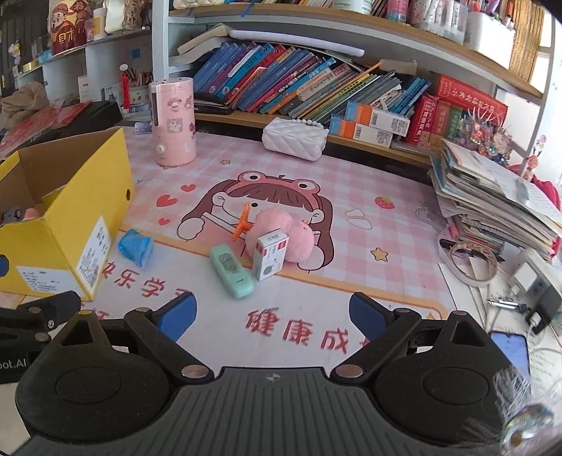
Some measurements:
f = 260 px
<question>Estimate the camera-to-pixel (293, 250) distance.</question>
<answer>28.6 centimetres</answer>
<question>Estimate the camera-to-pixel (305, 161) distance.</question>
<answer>50.9 centimetres</answer>
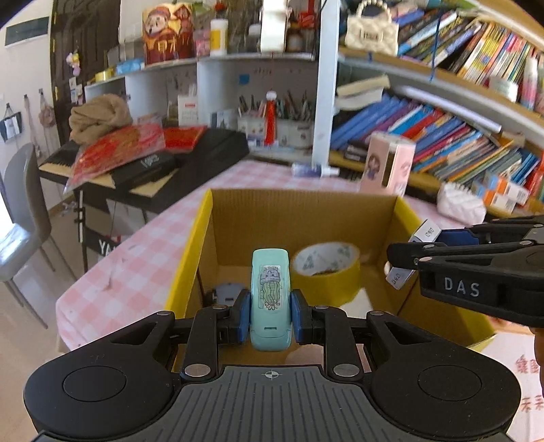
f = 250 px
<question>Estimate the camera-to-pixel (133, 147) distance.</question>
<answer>62.5 centimetres</answer>
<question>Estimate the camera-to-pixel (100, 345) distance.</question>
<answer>6.1 centimetres</answer>
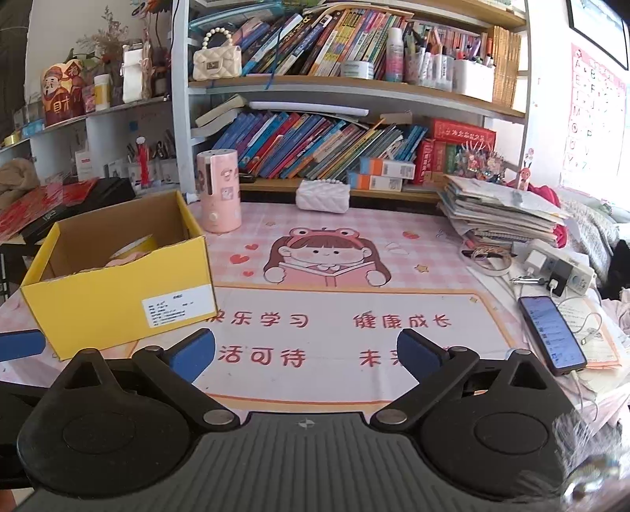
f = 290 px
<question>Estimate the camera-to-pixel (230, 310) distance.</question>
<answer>37.8 centimetres</answer>
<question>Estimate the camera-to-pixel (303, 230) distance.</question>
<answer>60.0 centimetres</answer>
